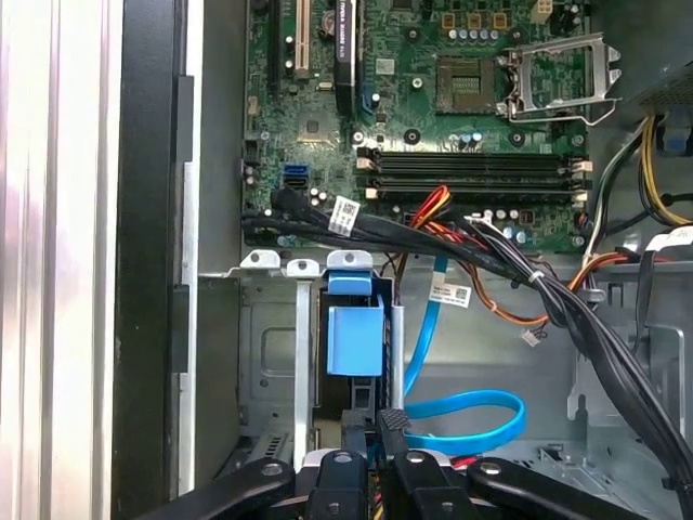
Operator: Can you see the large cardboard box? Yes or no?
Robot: no
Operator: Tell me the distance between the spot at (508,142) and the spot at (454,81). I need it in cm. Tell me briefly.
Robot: 5.9 centimeters or so.
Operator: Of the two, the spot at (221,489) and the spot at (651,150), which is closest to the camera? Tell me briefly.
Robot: The spot at (221,489) sits closer.
